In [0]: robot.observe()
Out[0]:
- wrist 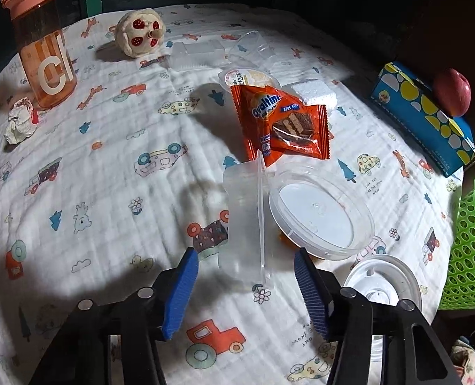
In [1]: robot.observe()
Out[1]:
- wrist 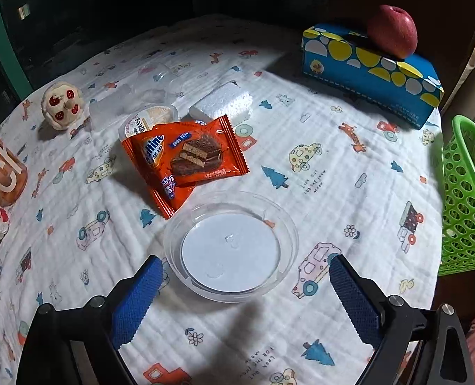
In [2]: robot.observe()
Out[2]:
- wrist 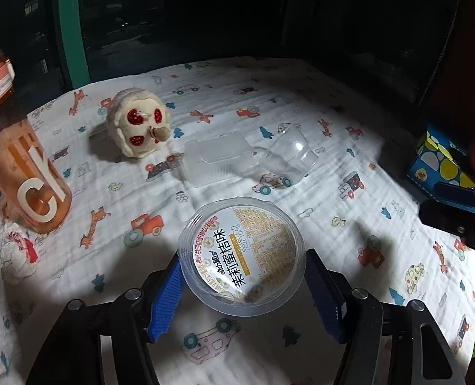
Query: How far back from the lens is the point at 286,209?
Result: 22.7 centimetres
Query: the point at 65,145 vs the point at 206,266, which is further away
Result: the point at 65,145
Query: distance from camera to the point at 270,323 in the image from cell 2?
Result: 15.3 centimetres
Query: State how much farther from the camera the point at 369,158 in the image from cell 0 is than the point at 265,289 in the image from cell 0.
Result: 8.6 centimetres
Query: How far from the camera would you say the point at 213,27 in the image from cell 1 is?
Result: 46.7 centimetres
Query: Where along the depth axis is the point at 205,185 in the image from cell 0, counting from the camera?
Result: 18.1 centimetres
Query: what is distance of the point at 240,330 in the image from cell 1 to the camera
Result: 13.7 centimetres
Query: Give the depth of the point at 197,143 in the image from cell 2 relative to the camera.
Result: 27.7 centimetres
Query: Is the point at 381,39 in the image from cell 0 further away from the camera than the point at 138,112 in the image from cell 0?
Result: yes
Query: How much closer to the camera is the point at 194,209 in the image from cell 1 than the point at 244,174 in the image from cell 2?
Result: 6.4 centimetres
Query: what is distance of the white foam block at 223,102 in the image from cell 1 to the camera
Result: 22.8 centimetres
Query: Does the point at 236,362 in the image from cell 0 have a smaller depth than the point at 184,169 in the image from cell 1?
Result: yes
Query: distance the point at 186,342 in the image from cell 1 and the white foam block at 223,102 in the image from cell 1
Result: 23.7 centimetres
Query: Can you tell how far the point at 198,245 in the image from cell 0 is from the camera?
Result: 15.6 centimetres
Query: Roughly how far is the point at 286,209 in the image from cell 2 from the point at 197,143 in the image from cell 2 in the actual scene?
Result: 14.4 centimetres
